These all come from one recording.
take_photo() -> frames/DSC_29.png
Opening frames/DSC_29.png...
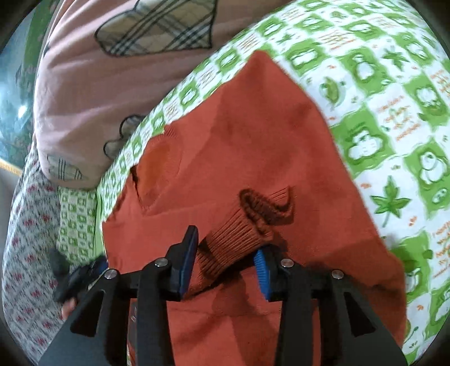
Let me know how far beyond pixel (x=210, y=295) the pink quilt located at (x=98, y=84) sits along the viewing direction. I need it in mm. ~81 millimeters.
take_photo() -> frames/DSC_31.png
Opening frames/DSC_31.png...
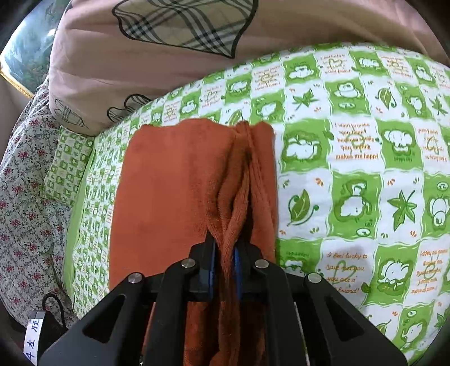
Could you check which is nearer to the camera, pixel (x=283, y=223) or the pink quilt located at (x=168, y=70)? Pixel (x=283, y=223).
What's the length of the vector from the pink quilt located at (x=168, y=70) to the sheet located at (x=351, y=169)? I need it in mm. ~282 millimeters.
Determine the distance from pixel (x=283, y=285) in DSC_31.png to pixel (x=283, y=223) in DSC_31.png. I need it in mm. ~61 millimeters.
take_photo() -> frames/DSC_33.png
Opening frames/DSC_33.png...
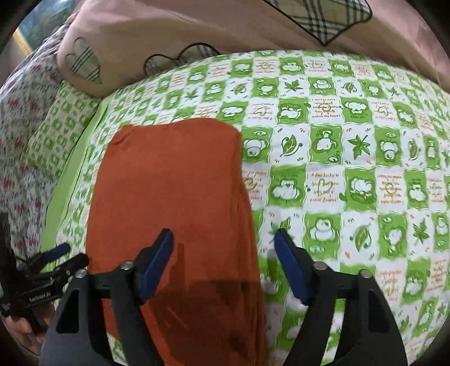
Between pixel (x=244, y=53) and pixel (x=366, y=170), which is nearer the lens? Pixel (x=366, y=170).
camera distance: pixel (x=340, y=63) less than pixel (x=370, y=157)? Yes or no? No.
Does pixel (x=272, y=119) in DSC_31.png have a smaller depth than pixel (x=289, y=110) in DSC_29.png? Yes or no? No.
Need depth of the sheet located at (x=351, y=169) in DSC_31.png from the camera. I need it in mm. ~93 millimeters.
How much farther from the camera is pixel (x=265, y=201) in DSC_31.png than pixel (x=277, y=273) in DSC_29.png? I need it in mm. 39 millimeters.
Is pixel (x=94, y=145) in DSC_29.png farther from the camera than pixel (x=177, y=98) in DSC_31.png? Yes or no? Yes.
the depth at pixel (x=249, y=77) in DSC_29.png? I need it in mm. ~121 millimeters.
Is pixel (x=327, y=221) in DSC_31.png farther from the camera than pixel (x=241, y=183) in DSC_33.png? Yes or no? No.
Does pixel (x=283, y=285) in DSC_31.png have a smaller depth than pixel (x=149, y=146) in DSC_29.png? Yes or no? Yes.
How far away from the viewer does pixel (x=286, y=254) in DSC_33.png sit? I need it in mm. ~91 millimeters.
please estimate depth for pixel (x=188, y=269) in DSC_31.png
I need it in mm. ~74 millimeters.
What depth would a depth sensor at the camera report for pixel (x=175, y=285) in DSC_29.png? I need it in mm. ~66 millimeters.
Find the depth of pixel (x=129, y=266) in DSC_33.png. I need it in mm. ~71 millimeters.
